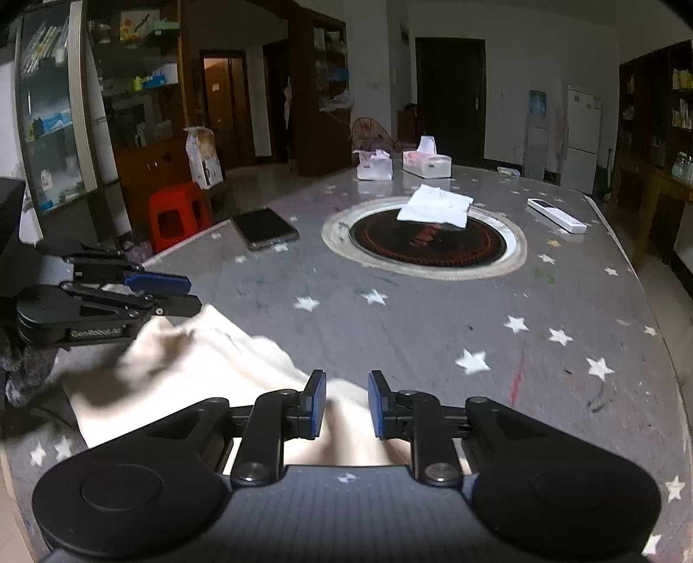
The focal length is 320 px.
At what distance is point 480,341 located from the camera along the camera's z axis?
0.858 feet

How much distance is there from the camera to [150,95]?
5.496ft

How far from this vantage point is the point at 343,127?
3.789 meters

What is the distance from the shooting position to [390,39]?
313.8cm

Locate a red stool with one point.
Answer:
(178,215)

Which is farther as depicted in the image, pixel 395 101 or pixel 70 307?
pixel 395 101

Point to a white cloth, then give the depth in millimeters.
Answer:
(438, 208), 545 millimeters

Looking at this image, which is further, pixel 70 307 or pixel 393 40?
pixel 393 40

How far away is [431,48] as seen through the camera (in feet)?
11.645

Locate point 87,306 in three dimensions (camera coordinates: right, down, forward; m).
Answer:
(-0.159, 0.004, 0.150)

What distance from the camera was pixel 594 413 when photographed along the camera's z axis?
0.592 ft

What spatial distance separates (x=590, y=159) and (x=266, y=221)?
449.2 cm

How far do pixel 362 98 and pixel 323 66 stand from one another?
72.3 cm

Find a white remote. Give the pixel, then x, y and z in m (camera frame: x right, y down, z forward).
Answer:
(557, 215), at (0.402, -0.162, 0.502)

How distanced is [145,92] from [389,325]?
251.8cm

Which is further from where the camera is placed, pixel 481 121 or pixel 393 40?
pixel 481 121

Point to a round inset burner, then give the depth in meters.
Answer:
[425, 243], 0.440 meters

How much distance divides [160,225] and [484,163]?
4.312 m

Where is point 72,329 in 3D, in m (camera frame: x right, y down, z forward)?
(-0.158, 0.017, 0.135)

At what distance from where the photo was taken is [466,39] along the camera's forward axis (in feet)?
10.606

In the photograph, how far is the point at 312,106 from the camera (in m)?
3.314
